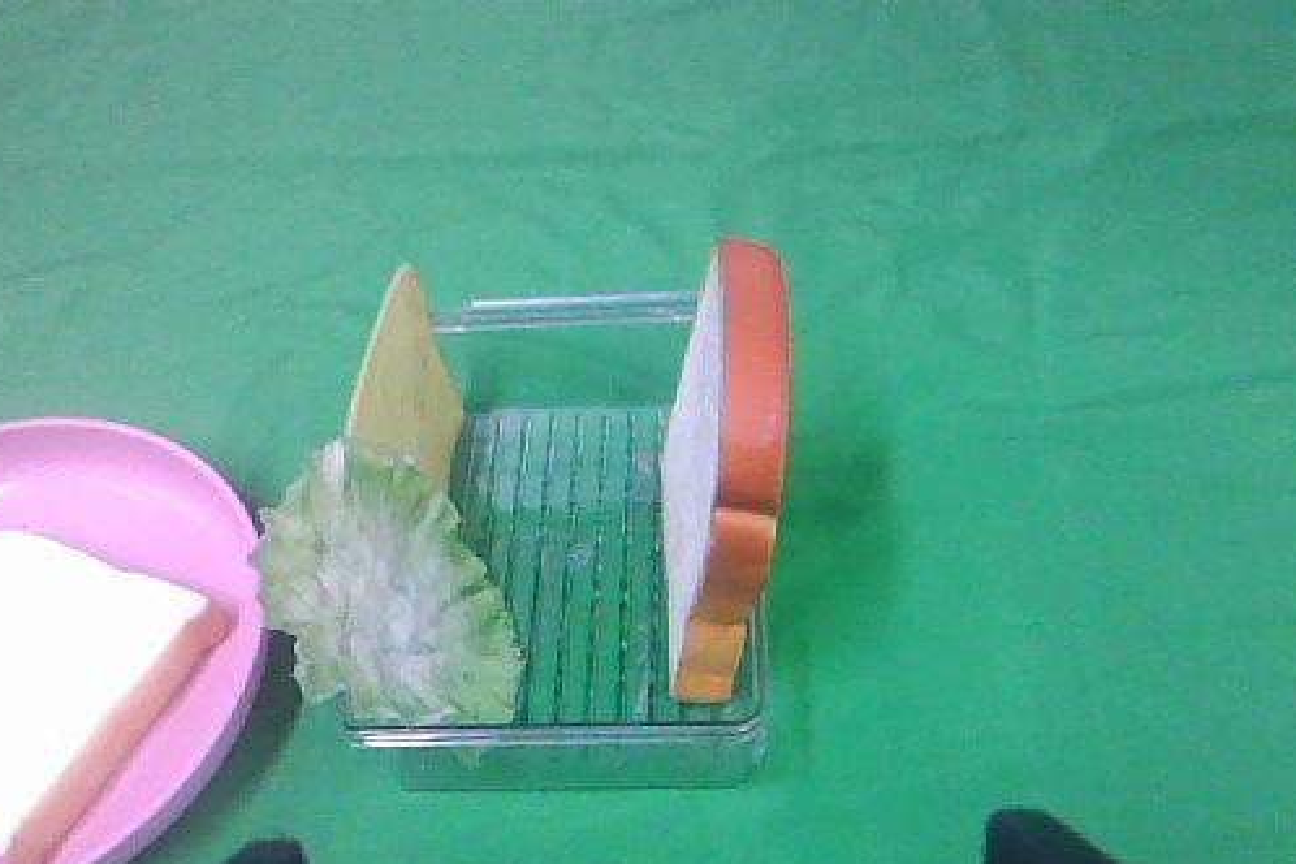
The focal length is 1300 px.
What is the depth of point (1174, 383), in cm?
51.0
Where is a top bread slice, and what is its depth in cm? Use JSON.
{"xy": [727, 422], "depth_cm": 35.7}
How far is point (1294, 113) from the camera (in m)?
0.600
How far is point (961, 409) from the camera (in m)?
0.511
